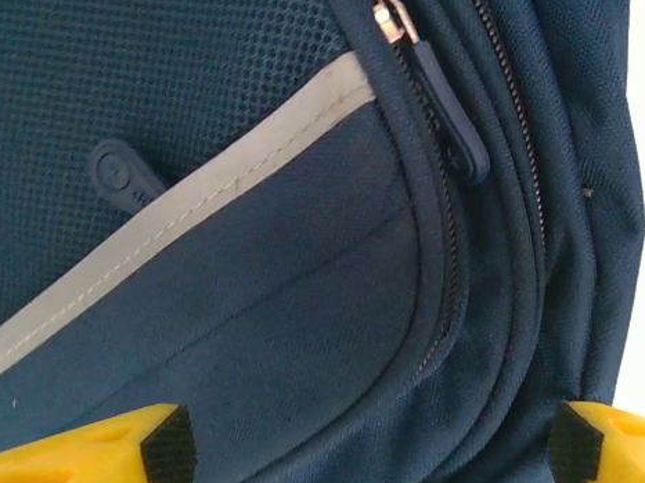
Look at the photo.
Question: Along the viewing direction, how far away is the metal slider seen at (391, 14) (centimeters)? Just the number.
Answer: 9.7

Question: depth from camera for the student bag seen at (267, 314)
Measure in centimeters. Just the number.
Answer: 11.4

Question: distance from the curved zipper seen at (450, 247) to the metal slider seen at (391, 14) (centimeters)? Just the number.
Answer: 4.4

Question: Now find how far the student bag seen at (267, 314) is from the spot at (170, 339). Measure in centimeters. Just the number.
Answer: 2.3

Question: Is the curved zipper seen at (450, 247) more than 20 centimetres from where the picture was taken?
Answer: No.

